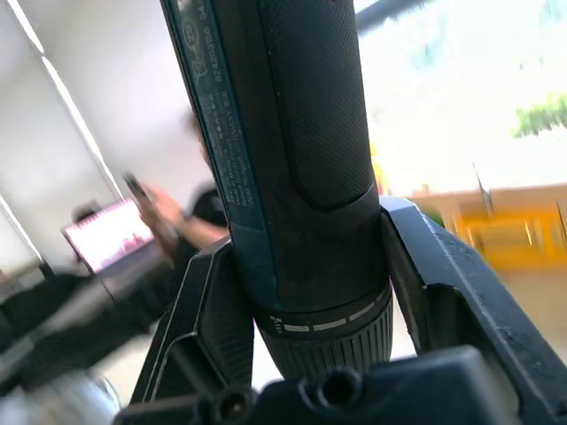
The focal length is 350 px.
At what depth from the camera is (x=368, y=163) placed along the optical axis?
0.07 meters

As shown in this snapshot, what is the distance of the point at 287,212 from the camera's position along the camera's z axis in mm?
69

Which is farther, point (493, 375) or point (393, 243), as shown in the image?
point (393, 243)

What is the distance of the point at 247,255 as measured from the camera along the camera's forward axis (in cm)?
7.7

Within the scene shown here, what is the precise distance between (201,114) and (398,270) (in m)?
0.05

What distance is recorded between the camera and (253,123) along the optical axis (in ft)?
0.21

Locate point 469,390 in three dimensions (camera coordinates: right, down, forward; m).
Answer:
(0.022, 0.022, 0.041)

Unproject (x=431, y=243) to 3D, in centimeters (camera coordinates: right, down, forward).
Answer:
(2.8, 0.6, 6.6)

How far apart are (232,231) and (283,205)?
0.057 feet

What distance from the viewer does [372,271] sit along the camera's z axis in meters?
0.08

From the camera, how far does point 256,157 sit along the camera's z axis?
0.07 metres

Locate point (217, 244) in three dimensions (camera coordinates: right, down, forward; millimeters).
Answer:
(-17, 9, 89)

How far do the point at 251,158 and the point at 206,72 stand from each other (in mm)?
17

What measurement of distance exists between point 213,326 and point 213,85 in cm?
4.5

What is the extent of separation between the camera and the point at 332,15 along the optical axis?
60mm

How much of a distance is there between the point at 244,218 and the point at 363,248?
1.04 inches

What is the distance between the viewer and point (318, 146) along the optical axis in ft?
0.21

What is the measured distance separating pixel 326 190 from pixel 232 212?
0.02 m

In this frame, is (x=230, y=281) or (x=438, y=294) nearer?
(x=438, y=294)

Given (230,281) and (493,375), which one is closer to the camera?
(493,375)

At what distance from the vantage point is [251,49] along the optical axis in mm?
59
